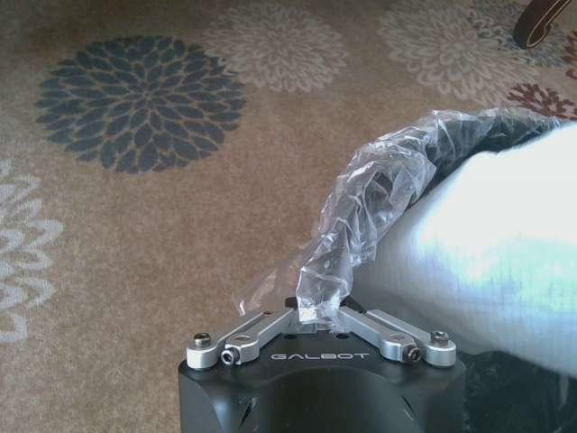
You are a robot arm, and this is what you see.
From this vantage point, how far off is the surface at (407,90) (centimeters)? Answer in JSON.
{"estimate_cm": 81.7}
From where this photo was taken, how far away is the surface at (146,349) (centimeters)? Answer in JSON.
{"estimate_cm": 46.4}
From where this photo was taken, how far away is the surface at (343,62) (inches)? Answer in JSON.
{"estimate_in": 32.7}
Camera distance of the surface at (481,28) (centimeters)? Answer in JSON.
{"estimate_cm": 101.2}
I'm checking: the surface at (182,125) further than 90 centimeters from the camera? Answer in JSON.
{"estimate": false}
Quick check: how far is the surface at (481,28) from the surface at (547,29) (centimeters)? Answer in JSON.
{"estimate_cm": 16.3}
